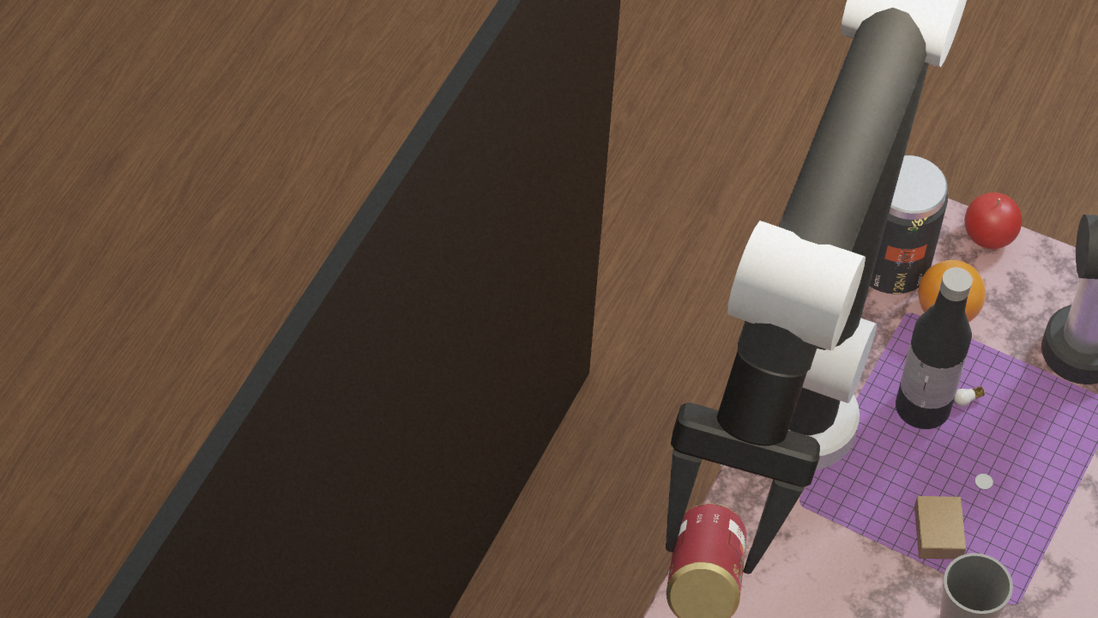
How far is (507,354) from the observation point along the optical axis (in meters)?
3.173

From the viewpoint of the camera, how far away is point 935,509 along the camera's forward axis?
9.019ft

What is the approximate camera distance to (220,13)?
401.3cm

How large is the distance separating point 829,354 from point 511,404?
71.5cm

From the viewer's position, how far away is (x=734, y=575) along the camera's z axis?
235.1 cm

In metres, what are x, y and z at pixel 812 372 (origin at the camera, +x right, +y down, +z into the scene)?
(0.267, 0.064, 2.674)

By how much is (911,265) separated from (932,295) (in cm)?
4.2

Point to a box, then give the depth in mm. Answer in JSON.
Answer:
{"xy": [939, 527], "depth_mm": 2736}

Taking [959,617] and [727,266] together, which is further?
[727,266]

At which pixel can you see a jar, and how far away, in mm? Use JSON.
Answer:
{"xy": [911, 227], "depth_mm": 2832}

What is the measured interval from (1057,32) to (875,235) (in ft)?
5.215

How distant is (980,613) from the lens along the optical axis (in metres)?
2.590

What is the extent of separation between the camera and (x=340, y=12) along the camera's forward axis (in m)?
4.022

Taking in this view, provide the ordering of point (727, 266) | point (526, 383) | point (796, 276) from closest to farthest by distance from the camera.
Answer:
point (796, 276)
point (526, 383)
point (727, 266)

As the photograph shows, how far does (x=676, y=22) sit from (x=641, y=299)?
20.69 inches

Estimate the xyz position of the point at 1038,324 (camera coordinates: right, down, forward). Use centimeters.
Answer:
(54.1, 1.8, 292.0)

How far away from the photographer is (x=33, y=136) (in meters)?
3.861

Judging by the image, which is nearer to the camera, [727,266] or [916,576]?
[916,576]

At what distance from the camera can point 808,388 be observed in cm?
269.9
